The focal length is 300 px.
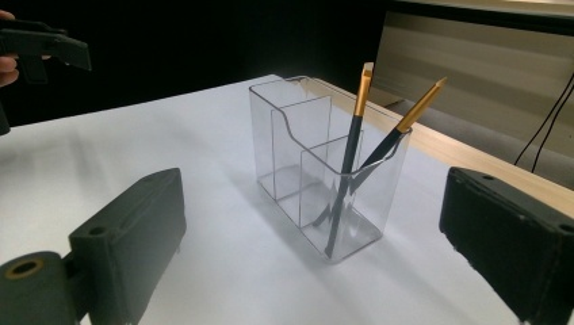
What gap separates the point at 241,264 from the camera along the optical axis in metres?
0.222

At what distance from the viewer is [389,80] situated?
5.124 feet

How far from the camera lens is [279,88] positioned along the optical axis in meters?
0.263

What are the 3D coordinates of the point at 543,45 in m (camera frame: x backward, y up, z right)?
(-1.018, 0.406, 0.894)

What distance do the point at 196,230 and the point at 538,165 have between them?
4.957 feet

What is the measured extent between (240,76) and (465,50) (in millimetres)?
949

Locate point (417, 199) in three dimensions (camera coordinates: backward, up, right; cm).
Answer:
(-27.9, -3.6, 12.5)

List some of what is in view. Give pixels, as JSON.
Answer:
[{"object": "clear organizer", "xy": [325, 168]}]

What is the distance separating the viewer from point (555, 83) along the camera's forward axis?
1.023 meters

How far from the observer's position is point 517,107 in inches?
44.56

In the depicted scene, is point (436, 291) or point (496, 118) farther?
point (496, 118)

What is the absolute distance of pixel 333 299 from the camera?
198mm

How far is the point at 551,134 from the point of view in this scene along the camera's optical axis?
3.537ft

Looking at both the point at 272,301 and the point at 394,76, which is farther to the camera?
the point at 394,76

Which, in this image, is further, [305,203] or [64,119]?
[64,119]

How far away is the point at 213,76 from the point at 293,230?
789mm

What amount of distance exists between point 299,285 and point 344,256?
4.1 cm

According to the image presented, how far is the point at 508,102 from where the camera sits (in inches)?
45.33
